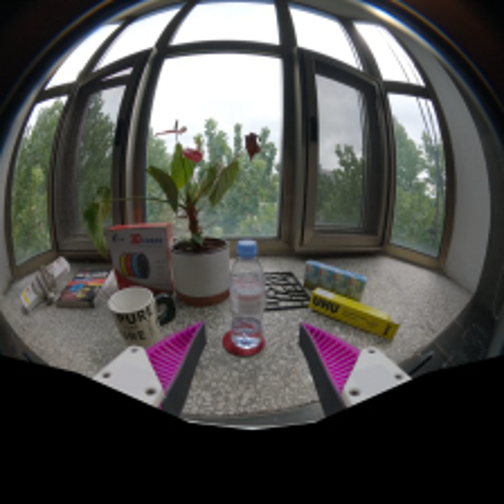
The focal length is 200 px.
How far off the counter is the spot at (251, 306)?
119mm
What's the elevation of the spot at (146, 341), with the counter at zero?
61mm
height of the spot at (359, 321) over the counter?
21mm
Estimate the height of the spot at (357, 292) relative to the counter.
45mm
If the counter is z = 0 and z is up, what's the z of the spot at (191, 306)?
0mm
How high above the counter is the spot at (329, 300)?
51mm
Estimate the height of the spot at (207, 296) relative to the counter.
32mm
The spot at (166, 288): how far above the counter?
16mm
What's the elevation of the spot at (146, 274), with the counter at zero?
63mm
